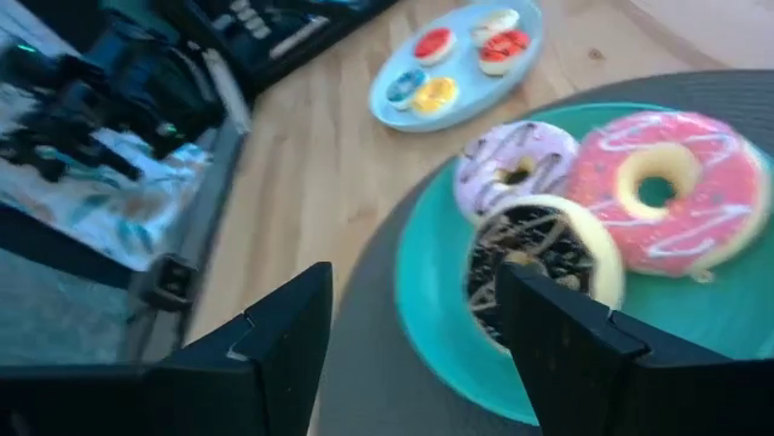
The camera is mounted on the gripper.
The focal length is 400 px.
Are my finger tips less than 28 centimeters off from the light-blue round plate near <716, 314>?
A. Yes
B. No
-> A.
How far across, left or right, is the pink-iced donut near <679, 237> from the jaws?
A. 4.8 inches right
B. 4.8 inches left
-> A.
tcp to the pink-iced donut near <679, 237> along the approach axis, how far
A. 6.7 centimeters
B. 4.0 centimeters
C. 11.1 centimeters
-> A.
